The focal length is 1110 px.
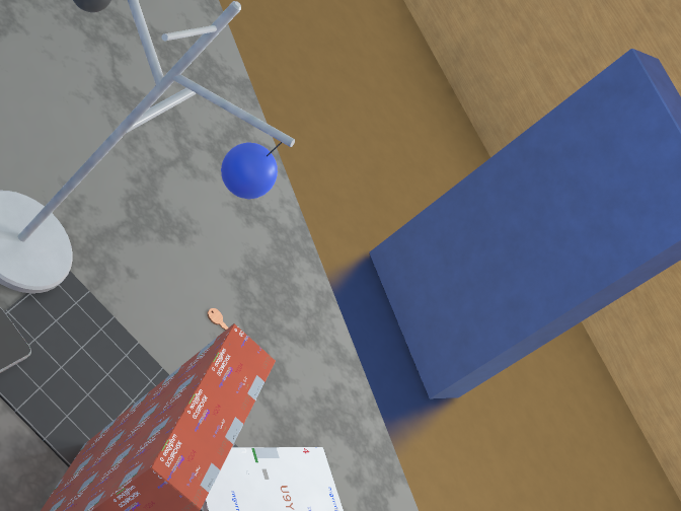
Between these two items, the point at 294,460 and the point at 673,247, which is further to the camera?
the point at 673,247

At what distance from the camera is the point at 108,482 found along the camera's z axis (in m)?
0.969

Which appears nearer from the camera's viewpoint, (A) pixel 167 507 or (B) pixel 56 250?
(A) pixel 167 507

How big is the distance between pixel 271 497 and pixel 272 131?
48.6cm

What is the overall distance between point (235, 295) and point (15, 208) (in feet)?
1.114

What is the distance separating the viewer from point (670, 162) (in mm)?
2829

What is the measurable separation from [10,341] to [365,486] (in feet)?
1.742

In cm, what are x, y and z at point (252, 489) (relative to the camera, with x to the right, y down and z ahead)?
(-10.5, 28.0, 132.0)

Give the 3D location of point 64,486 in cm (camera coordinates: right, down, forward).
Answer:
(-28.1, 23.5, 111.6)

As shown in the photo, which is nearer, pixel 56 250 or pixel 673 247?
pixel 56 250

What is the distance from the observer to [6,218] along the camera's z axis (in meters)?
1.281

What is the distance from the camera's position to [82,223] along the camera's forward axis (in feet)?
4.544

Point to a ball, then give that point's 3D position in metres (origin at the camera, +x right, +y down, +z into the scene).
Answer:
(248, 170), at (-0.090, -0.083, 1.083)

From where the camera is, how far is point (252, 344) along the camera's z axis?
105.2cm

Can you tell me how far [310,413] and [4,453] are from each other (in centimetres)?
46.9

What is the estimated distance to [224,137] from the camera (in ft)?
5.545

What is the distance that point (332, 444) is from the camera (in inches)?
58.36

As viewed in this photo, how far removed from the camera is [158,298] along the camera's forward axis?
1.406 meters
